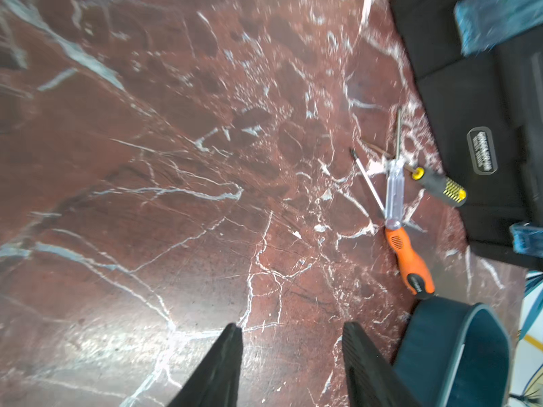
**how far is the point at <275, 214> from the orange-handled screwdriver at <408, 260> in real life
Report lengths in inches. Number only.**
7

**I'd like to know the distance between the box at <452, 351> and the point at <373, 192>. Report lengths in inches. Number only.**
7

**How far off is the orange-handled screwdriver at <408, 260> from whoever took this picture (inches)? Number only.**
10

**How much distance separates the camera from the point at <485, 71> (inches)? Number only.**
8

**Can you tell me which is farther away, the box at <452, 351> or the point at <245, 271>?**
box at <452, 351>

